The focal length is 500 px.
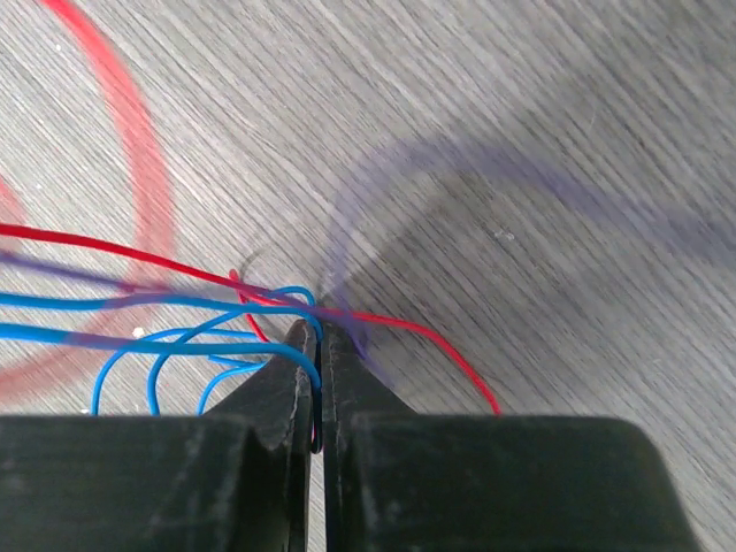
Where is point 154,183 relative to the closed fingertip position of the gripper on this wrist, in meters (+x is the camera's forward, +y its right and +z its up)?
(0.001, -0.051, 0.046)

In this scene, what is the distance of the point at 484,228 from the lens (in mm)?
126

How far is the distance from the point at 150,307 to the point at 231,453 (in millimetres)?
148

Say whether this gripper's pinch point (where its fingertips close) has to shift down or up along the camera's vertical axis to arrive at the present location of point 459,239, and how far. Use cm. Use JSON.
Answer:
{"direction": "up", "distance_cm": 2.7}

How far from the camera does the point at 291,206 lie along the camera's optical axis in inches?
5.46

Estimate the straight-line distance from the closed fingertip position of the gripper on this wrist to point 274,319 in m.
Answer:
0.016

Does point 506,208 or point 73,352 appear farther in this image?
point 73,352

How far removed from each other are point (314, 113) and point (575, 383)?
0.098 m

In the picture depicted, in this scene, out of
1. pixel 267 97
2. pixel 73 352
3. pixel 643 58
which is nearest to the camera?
pixel 643 58

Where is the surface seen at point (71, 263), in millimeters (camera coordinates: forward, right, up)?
(172, -108, 4)

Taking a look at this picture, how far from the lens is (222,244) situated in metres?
0.151

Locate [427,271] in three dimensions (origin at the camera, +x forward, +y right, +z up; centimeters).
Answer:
(13.5, 1.5, 0.1)

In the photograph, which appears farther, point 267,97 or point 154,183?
point 154,183

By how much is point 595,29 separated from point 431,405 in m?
0.104

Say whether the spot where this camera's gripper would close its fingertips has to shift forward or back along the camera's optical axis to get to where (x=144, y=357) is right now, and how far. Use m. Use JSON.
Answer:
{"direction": "forward", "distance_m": 0.031}

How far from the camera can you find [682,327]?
0.121 metres

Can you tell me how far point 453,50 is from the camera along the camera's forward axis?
112 mm

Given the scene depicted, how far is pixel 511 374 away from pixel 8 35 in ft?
0.596

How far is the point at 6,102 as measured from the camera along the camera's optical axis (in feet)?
0.508

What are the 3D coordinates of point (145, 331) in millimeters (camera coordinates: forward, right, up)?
(174, -81, -20)

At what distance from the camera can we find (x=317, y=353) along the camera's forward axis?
11.9cm

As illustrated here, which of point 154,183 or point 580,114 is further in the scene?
point 154,183

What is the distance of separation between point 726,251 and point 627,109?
0.123 feet

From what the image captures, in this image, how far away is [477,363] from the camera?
0.141 m

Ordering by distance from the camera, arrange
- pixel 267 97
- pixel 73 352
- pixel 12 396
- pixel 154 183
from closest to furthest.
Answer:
pixel 267 97 → pixel 154 183 → pixel 73 352 → pixel 12 396

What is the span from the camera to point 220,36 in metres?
0.126

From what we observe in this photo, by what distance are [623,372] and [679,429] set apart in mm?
21
